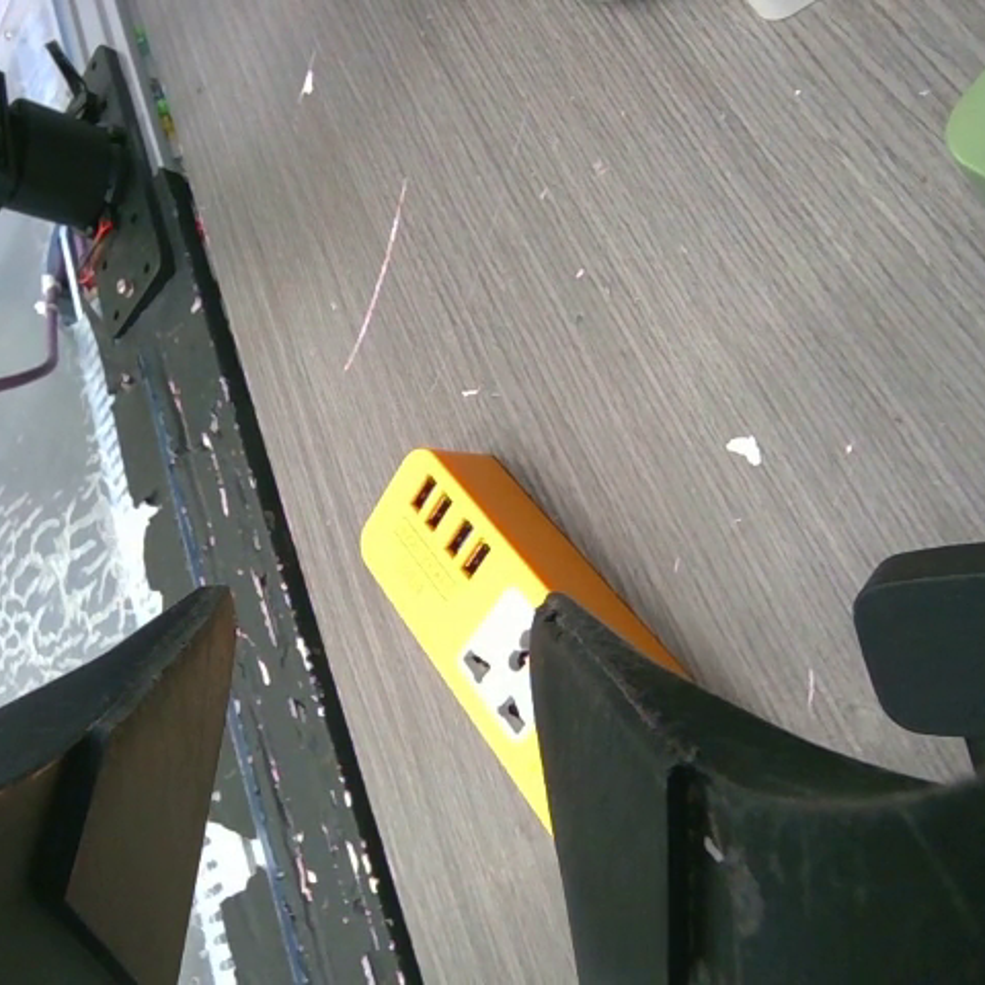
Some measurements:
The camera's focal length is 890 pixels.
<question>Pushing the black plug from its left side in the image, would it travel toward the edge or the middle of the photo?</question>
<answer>The edge</answer>
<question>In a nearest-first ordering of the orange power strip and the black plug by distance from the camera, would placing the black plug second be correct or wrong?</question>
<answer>Wrong</answer>
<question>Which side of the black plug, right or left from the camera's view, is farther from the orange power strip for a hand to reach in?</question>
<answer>Right</answer>
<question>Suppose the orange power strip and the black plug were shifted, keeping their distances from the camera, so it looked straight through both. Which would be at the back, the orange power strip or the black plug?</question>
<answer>The orange power strip</answer>
